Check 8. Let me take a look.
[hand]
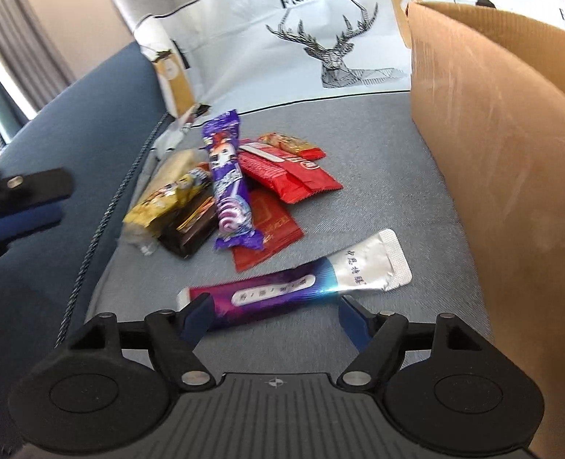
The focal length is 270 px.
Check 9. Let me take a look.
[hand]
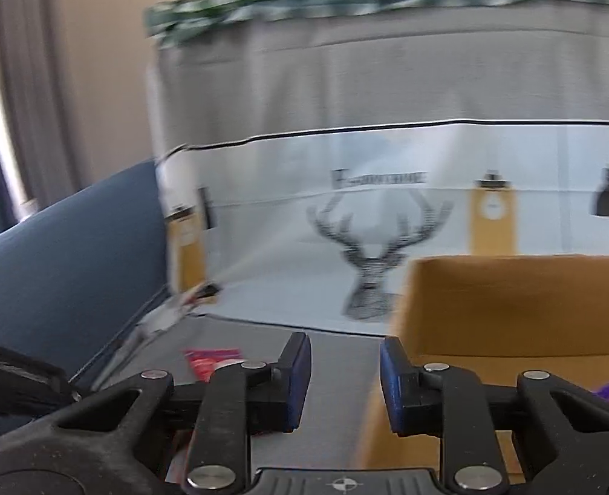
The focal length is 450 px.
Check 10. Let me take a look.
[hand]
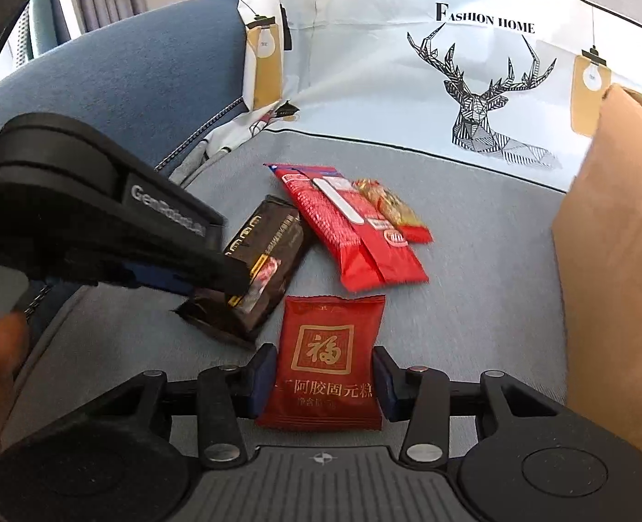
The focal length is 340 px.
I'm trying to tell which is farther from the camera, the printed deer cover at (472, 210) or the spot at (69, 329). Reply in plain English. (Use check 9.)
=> When the printed deer cover at (472, 210) and the spot at (69, 329) are compared by camera distance, the farther is the printed deer cover at (472, 210).
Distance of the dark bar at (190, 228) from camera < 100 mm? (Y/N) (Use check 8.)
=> N.
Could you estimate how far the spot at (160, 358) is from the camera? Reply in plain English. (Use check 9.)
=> The camera's distance to the spot at (160, 358) comes out to 496 mm.
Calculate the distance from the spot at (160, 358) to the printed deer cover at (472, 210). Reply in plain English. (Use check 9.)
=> The segment joining the spot at (160, 358) and the printed deer cover at (472, 210) has a length of 427 mm.
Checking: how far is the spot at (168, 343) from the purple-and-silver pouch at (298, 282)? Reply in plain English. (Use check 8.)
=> As the crow flies, the spot at (168, 343) to the purple-and-silver pouch at (298, 282) is 106 mm.
